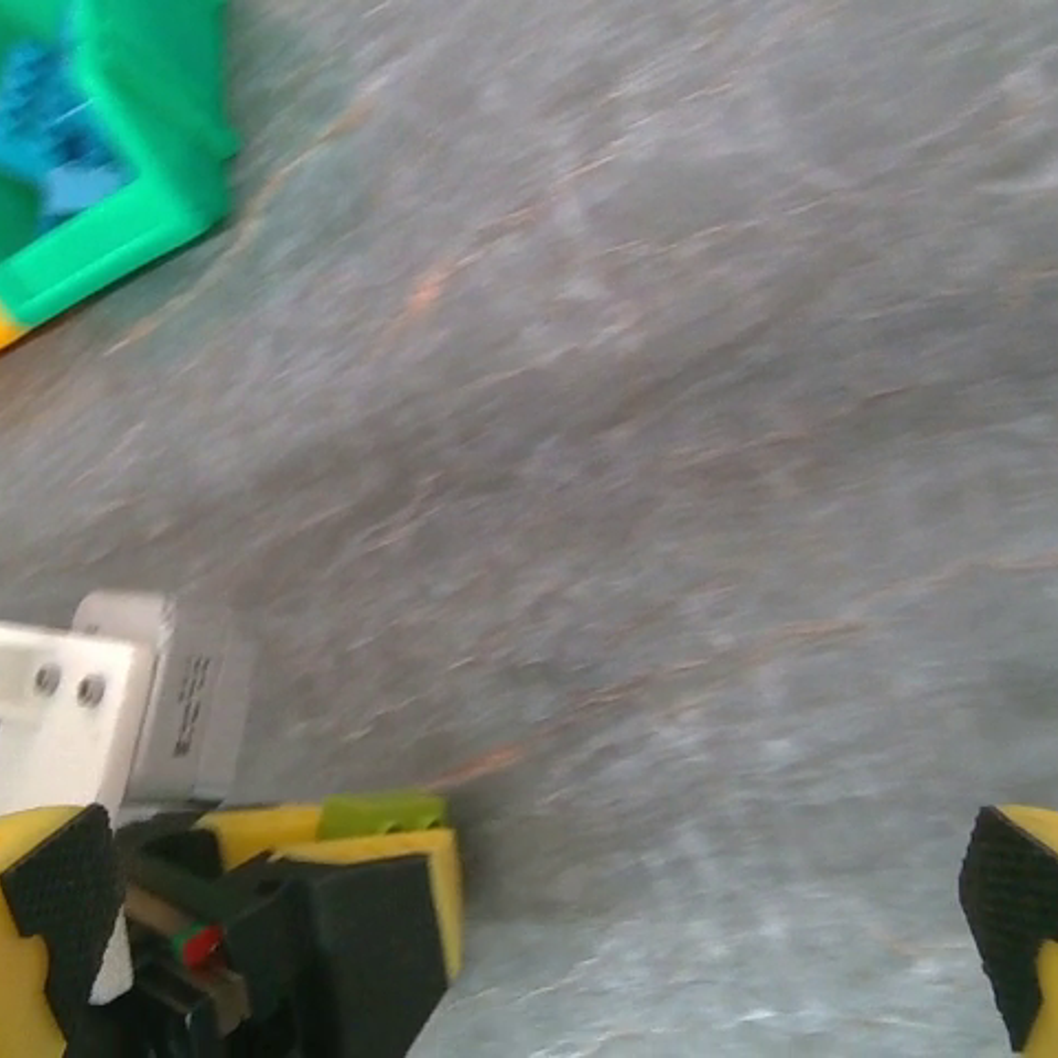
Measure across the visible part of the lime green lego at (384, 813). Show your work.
Real span ~ 3.7 cm
Edge pixels: (321, 819), (446, 808)
Span in pixels = sqrt((446 - 321)**2 + (819 - 808)**2) = 125 px
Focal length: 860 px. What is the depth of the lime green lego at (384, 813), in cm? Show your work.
Depth = focal length * real span / span in pixels = 860 * 3.7 / 125 = 25.5 cm
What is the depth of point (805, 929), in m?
0.217
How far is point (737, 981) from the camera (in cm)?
22.2
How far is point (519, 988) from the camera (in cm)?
25.1
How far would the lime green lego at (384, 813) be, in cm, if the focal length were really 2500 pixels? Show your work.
Depth = focal length * real span / span in pixels = 2500 * 3.7 / 125 = 74.0 cm
